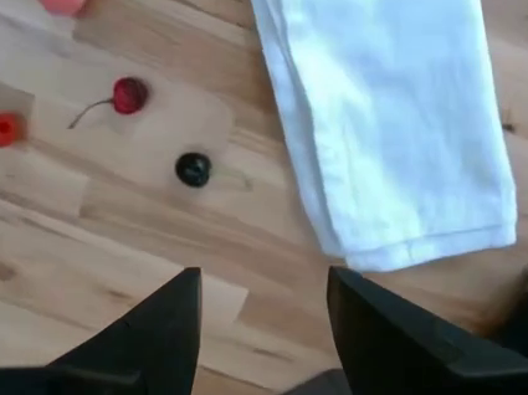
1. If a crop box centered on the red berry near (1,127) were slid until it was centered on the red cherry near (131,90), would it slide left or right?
Right
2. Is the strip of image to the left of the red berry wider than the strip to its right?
No
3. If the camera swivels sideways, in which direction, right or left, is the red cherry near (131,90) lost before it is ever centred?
Right
